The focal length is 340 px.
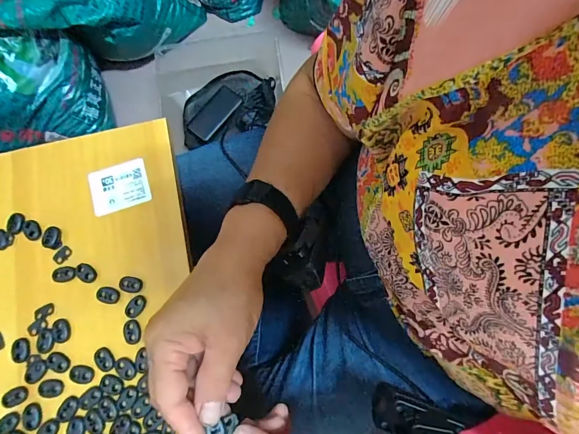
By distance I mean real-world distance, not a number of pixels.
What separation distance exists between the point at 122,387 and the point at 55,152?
0.252m

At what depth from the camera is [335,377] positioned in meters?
0.379

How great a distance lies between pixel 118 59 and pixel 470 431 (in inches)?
40.71

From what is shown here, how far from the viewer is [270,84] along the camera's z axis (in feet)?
2.981

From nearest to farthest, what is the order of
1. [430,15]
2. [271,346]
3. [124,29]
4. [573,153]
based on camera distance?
[573,153], [430,15], [271,346], [124,29]

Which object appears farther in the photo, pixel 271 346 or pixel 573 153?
pixel 271 346

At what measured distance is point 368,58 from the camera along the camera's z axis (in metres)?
0.203

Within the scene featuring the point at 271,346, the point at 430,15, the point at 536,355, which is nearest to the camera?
the point at 430,15

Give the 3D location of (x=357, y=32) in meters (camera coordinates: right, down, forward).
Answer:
(0.046, -0.126, 0.235)

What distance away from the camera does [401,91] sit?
0.639 ft

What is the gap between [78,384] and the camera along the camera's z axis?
0.311m

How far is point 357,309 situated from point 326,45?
0.933ft

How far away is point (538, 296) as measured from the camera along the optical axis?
177mm

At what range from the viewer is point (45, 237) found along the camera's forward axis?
0.337 m

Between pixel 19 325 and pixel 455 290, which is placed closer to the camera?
pixel 455 290

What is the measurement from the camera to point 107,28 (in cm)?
78.0

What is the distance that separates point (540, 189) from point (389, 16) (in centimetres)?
11.5

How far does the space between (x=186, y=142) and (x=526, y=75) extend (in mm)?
833

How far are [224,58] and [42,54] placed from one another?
42.3 centimetres

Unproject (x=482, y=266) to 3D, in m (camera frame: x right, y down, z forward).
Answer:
(0.108, 0.028, 0.192)

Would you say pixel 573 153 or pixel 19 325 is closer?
pixel 573 153

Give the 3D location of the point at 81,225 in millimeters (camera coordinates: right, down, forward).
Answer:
(-213, 9, 351)

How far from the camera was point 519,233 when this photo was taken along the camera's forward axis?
17.1 cm
